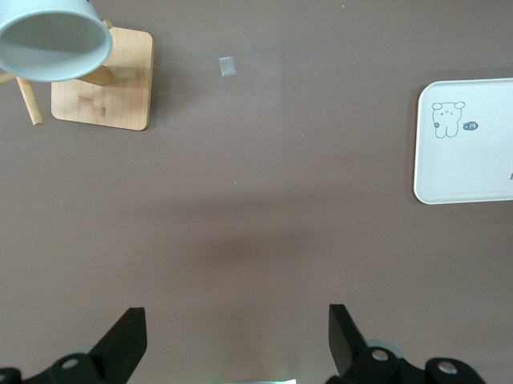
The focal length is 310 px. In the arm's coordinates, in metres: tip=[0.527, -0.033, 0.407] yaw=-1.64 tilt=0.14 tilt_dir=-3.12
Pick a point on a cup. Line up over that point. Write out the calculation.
Cup: at (54, 40)
Going straight down, the gripper lands at: (250, 179)
Offset right in the picture ≈ -0.188 m
Offset up in the picture ≈ 0.184 m
Picture right, in the arm's axes = (cos(yaw), sin(yaw)) = (cos(-1.64), sin(-1.64)) = (-0.069, -0.998)
Picture up, in the arm's axes = (-sin(yaw), cos(yaw)) = (0.998, -0.069)
Move = offset right × picture right + offset up × picture up = -0.188 × (-0.069, -0.998) + 0.184 × (0.998, -0.069) = (0.197, 0.175) m
Target = tip + move = (0.527, -0.033) + (0.197, 0.175) = (0.724, 0.142) m
Length of the move = √(0.197² + 0.175²) = 0.264 m
Lined up to begin with (within 0.02 m)? 0.264 ≥ 0.02, so no
